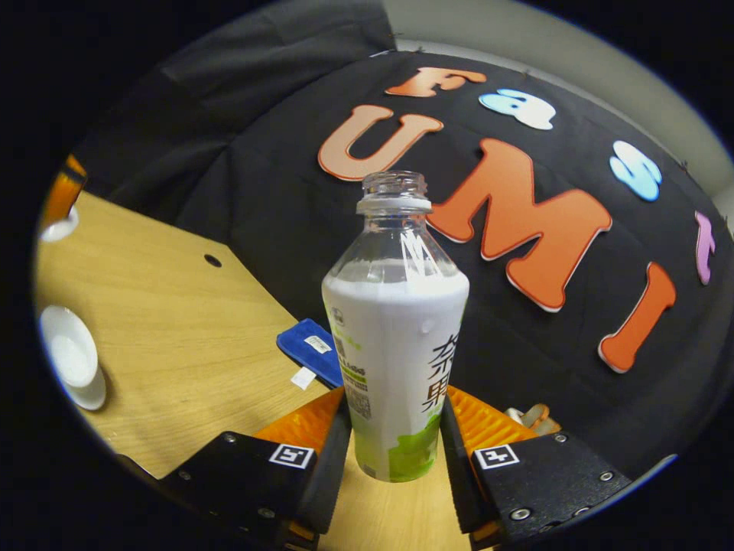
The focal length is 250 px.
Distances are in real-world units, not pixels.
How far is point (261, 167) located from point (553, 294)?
80.6 centimetres

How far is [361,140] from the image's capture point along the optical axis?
575mm

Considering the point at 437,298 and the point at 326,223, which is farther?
the point at 326,223

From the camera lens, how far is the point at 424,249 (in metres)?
0.09

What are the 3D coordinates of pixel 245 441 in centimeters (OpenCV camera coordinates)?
(-5.1, 7.2, 6.7)

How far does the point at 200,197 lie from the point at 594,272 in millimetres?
1067

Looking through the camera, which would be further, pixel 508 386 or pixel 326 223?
pixel 326 223

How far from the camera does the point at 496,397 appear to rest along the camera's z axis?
419mm

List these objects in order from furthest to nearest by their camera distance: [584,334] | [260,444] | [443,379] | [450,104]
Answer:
1. [450,104]
2. [584,334]
3. [443,379]
4. [260,444]

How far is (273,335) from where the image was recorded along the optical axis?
1.448 feet

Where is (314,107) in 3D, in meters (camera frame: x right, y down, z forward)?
(-0.181, -0.586, 0.581)

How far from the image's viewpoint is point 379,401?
9.0 centimetres

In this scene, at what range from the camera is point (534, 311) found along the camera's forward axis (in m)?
0.41

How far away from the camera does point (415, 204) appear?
87 millimetres

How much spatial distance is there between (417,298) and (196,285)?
487mm

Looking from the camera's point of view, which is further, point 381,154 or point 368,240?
point 381,154

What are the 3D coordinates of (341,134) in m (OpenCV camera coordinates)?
(-0.084, -0.449, 0.586)

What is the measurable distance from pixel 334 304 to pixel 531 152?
666 millimetres

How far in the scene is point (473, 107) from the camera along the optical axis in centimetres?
50.5

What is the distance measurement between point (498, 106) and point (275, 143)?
0.68 meters

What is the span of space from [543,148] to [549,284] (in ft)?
1.38

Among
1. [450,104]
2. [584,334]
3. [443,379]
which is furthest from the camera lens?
[450,104]

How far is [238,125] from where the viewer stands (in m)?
0.61
